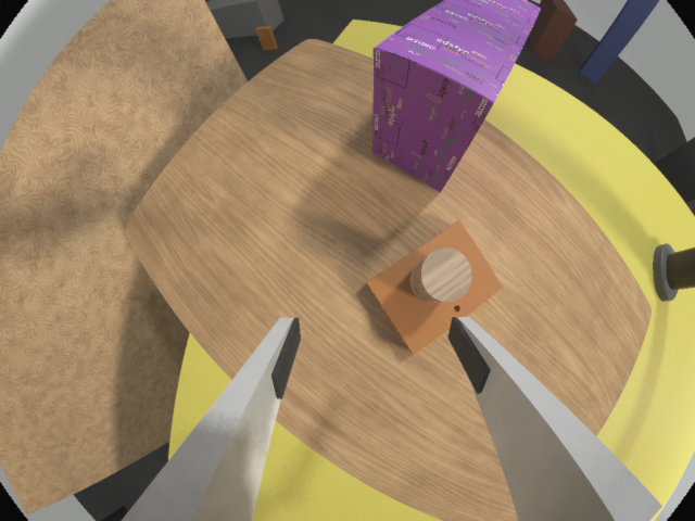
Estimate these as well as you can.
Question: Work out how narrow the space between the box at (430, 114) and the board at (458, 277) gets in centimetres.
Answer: 3.2 centimeters.

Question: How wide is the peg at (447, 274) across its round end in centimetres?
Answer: 3.4 centimeters.

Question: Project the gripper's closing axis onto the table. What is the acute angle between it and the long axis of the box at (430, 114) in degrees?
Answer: 56 deg.

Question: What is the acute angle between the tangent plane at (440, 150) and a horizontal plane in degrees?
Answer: 90 deg.

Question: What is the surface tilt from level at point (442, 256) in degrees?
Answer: 0 deg.

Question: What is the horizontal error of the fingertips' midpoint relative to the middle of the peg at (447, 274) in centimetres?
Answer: 5.4 centimeters.

